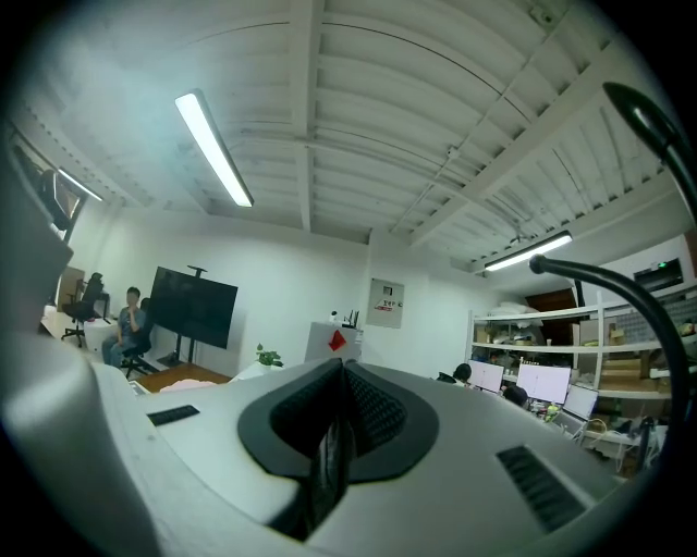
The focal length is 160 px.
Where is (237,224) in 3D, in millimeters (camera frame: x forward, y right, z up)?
(1935, -1491, 727)

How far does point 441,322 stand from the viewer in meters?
2.366

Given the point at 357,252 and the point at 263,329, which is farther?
the point at 357,252

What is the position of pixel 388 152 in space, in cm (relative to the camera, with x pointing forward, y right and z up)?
(107.9, 31.5, 97.6)

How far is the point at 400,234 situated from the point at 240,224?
227.1 cm

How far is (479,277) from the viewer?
2889mm

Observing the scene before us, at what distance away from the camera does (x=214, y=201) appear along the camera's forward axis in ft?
6.064

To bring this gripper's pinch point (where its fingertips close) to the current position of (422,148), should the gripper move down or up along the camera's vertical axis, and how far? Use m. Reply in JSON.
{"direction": "up", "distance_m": 1.024}

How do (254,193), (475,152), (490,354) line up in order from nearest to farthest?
1. (475,152)
2. (254,193)
3. (490,354)

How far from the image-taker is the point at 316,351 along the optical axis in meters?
1.407

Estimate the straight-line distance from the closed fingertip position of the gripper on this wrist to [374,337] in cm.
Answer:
197.4

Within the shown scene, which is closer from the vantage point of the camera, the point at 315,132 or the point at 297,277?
the point at 315,132

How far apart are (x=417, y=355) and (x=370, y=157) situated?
240.0 centimetres

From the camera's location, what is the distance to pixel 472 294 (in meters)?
2.723

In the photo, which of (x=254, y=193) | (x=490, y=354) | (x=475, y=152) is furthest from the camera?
(x=490, y=354)

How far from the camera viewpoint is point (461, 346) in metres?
2.385

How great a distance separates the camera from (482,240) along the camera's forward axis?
1885 mm

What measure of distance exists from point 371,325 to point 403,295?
2.075ft

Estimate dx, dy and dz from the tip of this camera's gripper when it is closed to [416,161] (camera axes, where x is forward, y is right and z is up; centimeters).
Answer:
(99.7, 56.0, 99.2)

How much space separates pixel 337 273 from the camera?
7.161 feet

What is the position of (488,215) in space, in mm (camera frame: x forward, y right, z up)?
(1418, 1546, 684)

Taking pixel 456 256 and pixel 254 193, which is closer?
pixel 254 193

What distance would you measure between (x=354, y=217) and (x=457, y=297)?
2.255m

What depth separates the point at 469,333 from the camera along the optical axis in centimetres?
226.1

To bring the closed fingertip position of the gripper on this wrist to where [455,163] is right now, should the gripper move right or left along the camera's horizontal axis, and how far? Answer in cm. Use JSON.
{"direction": "right", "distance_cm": 87.0}

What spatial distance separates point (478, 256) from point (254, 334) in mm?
3465

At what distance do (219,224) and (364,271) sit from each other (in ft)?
6.976
